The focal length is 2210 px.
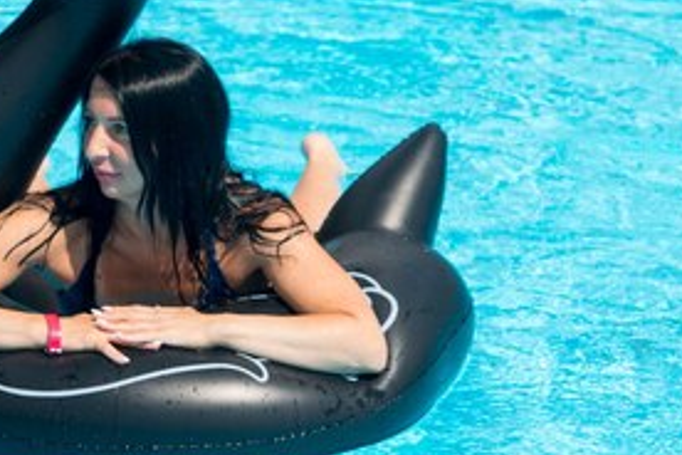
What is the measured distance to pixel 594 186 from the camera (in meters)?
6.39

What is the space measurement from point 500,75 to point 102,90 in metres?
3.16

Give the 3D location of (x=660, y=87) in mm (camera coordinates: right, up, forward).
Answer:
(1022, 447, 7137)

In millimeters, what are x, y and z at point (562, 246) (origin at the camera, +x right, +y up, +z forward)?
(594, -49, 6001)

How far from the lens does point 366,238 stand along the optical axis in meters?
4.85

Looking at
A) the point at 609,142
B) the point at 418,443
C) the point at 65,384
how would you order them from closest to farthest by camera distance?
1. the point at 65,384
2. the point at 418,443
3. the point at 609,142

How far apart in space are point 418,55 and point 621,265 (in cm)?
178

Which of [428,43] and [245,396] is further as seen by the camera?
[428,43]

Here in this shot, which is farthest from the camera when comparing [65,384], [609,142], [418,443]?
[609,142]

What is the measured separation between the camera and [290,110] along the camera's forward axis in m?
6.91

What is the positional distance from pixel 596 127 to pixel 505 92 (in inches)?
16.8

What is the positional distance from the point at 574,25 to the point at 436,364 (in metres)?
3.39

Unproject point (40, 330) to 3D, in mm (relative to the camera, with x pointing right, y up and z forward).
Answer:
(-580, -199, 4264)

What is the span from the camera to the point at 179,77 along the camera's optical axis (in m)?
4.25

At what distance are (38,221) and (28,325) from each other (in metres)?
0.27

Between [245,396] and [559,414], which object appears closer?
[245,396]

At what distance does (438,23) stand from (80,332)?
12.2 ft

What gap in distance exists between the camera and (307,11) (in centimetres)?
783

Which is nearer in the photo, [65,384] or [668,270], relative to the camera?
[65,384]

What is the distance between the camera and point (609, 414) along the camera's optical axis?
16.7ft

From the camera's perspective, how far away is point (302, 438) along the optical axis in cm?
429

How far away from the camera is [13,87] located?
442 cm

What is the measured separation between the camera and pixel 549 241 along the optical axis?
19.8 feet
